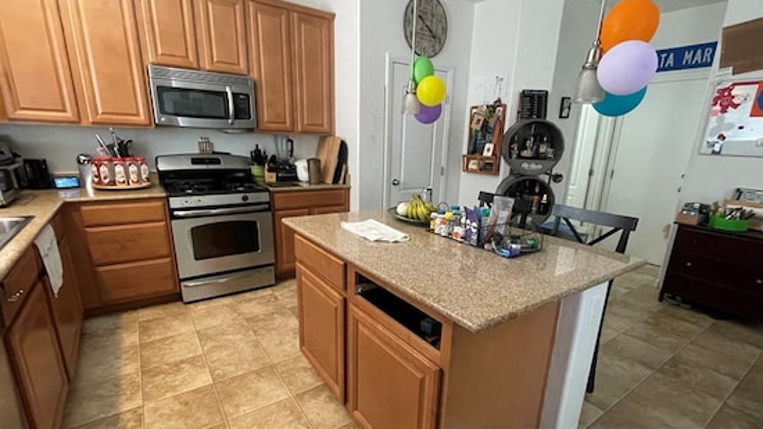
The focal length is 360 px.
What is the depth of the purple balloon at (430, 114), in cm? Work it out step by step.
Endpoints: (414, 114), (441, 114)
Real size ≈ 17.9 cm
Size in the image = 441 - 414 = 27 px
Distance from the camera = focal length * real size / size in the image = 360 * 17.9 / 27 = 238.7 cm
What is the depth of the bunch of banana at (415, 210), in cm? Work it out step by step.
Endpoints: (395, 208), (435, 208)
Real size ≈ 22.2 cm
Size in the image = 435 - 395 = 40 px
Distance from the camera = focal length * real size / size in the image = 360 * 22.2 / 40 = 199.8 cm
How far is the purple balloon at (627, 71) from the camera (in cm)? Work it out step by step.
Endpoints: (597, 67), (657, 67)
Real size ≈ 22.9 cm
Size in the image = 657 - 597 = 60 px
Distance from the camera = focal length * real size / size in the image = 360 * 22.9 / 60 = 137.4 cm
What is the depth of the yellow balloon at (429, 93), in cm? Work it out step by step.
Endpoints: (431, 75), (431, 107)
Real size ≈ 17.5 cm
Size in the image = 107 - 75 = 32 px
Distance from the camera = focal length * real size / size in the image = 360 * 17.5 / 32 = 196.9 cm
